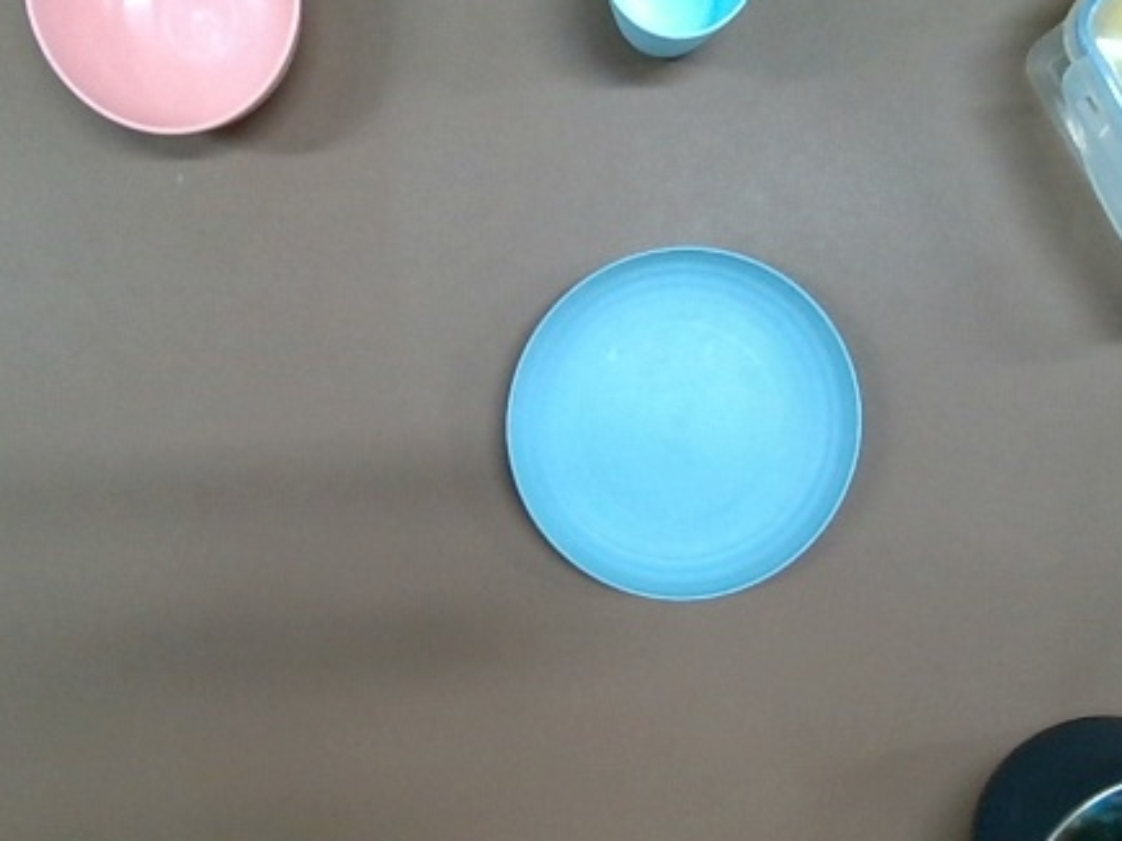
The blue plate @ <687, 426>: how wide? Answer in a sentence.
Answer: The width across the blue plate @ <687, 426> works out to 202 millimeters.
